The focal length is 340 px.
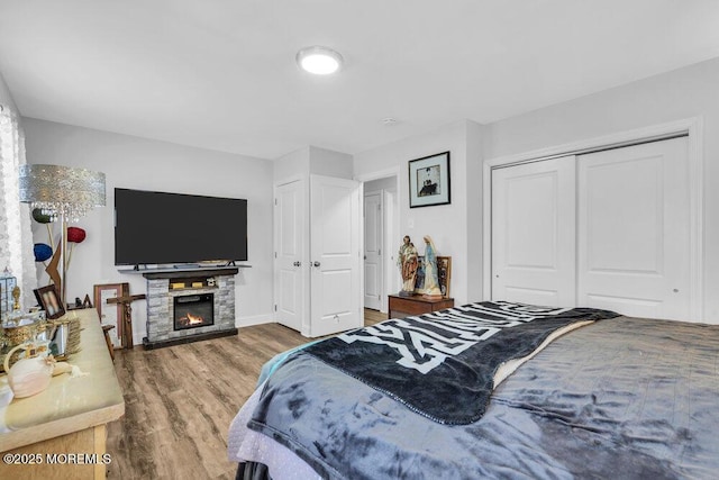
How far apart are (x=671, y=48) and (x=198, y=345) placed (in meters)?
4.88

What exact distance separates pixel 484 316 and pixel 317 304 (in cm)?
258

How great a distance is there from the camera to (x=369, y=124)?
344 centimetres

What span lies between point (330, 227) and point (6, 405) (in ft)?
11.5

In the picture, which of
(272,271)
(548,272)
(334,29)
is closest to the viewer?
(334,29)

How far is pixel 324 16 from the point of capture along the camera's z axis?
5.93 feet

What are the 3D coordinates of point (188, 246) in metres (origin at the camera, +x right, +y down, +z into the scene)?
(-2.11, 0.08, 4.14)

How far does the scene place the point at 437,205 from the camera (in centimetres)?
352

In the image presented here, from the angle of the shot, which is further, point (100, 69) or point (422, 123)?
point (422, 123)

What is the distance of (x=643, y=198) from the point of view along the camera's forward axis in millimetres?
2502

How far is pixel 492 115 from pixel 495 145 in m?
0.31

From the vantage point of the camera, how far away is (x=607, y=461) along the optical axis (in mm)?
723

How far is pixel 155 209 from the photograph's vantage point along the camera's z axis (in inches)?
154

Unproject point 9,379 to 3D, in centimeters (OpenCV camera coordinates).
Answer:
(-111, 44, 106)

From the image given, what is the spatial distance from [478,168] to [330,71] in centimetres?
181

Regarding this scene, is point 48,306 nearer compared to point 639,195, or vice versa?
point 48,306

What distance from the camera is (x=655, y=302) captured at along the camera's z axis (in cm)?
246

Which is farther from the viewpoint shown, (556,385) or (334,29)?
(334,29)

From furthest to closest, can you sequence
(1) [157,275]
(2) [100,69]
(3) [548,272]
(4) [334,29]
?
1. (1) [157,275]
2. (3) [548,272]
3. (2) [100,69]
4. (4) [334,29]

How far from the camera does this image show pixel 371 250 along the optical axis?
5.96m

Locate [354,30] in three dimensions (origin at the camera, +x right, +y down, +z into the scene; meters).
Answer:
(-0.03, -1.20, 1.93)

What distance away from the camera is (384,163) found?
4160 mm

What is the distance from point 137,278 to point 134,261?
0.86ft
